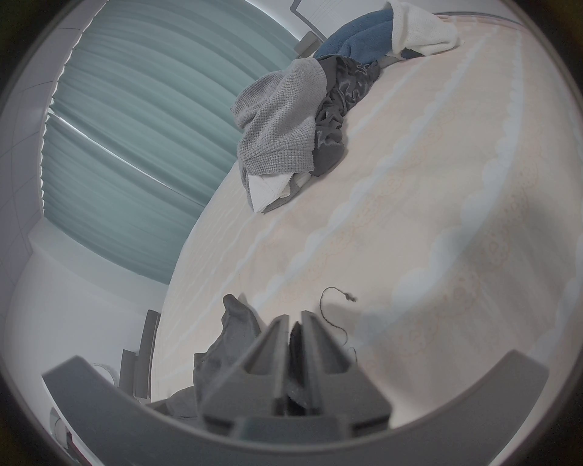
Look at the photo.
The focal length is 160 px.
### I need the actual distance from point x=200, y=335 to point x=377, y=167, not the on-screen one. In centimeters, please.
35.6

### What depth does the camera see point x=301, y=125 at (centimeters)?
14.5

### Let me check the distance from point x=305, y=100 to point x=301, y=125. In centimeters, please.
4.1

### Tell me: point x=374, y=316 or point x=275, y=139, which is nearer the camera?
point x=374, y=316

